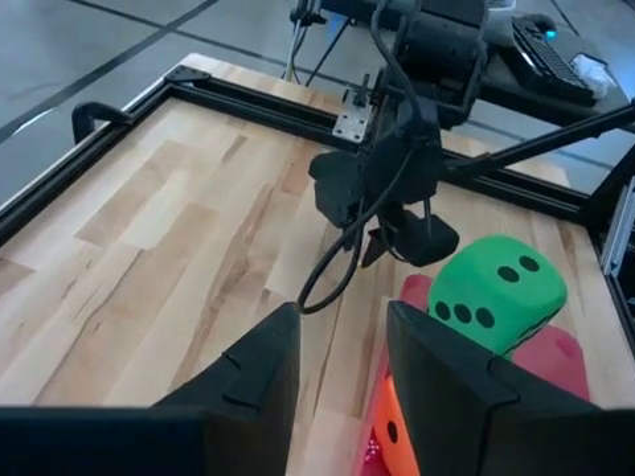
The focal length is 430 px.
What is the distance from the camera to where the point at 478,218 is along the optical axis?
0.659 meters

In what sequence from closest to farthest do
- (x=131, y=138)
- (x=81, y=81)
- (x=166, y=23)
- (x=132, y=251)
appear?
(x=132, y=251), (x=131, y=138), (x=81, y=81), (x=166, y=23)

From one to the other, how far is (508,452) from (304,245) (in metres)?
0.487

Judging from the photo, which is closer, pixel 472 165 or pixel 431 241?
pixel 431 241

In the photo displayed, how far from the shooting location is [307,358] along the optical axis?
0.427 m

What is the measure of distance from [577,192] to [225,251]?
0.604 m

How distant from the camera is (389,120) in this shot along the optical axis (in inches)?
14.68

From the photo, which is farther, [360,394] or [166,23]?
[166,23]

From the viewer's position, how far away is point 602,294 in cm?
59.4

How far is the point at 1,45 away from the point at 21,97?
580 mm

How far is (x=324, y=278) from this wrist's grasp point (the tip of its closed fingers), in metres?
0.397

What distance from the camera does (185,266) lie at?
0.475 metres

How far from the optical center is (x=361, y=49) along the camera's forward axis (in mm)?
3261

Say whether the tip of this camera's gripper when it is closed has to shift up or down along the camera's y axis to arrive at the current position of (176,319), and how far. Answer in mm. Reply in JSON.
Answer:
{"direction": "down", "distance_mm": 61}

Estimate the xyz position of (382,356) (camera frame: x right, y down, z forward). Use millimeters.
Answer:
(68, 123, 447)

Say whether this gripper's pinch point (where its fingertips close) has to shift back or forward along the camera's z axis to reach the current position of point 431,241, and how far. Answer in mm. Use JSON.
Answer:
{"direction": "forward", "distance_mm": 307}

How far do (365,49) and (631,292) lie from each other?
2.956m

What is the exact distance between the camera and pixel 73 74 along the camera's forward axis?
230.2cm

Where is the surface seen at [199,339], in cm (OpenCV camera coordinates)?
(-11.6, 9.9, 41.5)

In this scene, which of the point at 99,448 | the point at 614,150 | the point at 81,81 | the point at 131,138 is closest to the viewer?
the point at 99,448

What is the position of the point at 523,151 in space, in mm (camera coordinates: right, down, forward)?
(310, -131, 651)

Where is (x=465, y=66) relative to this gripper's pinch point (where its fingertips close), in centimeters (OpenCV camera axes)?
(11.7, -16.5, 25.4)

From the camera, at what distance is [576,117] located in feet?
2.966

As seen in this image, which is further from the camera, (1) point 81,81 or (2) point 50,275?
(1) point 81,81

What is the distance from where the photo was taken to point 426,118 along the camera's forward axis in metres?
0.327

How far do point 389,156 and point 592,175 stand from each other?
256.8 cm

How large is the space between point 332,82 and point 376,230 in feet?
8.262
